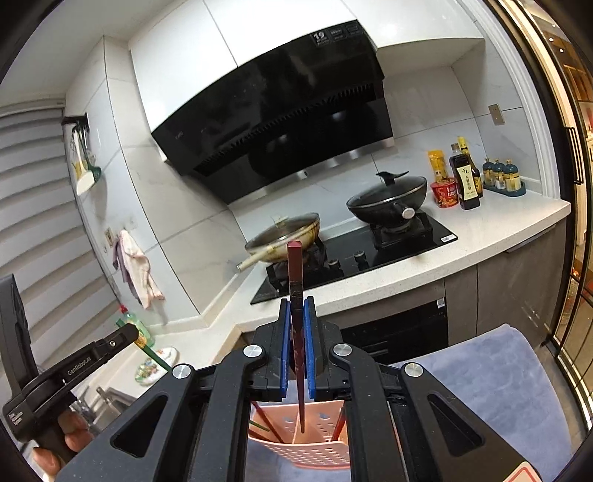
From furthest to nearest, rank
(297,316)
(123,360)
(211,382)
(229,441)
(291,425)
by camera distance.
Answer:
(123,360) > (291,425) > (297,316) > (211,382) > (229,441)

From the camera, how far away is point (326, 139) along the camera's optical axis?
2.953 ft

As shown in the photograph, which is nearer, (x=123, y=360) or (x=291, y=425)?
(x=291, y=425)

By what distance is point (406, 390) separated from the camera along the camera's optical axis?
56 mm

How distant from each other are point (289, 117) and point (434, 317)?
0.869m

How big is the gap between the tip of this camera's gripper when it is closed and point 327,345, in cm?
4.7

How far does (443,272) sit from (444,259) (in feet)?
0.122

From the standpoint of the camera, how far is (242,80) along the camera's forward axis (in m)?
0.608

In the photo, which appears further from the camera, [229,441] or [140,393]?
[140,393]

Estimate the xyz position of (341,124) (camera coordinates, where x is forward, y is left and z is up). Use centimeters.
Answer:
(84.1, -18.2, 52.0)

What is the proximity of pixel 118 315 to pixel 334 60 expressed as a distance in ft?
4.634

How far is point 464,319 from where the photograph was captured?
59.0cm

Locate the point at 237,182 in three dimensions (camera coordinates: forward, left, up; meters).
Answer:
(1.040, 0.291, 0.319)

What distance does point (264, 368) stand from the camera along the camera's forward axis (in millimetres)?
73

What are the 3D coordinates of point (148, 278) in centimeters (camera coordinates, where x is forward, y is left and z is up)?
(74.5, 57.5, -11.1)

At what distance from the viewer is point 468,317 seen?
58.6cm

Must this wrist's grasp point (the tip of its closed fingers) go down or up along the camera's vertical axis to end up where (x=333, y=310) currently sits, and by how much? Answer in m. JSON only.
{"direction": "down", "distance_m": 0.138}

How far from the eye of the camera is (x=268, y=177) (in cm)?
103.5

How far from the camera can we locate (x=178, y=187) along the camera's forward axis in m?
0.863

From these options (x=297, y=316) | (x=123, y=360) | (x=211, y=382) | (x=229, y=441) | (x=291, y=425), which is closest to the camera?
(x=229, y=441)

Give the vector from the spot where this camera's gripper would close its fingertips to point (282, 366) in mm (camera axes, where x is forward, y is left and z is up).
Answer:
(-56, 7, -5)

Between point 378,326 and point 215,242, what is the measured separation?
2.530 ft

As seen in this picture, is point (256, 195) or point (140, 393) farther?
point (256, 195)

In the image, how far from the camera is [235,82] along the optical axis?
610 millimetres

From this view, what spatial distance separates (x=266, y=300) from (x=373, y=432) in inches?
30.81

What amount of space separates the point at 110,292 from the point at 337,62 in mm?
1367

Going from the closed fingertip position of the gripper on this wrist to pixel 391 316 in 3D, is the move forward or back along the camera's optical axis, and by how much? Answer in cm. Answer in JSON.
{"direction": "forward", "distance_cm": 50.1}
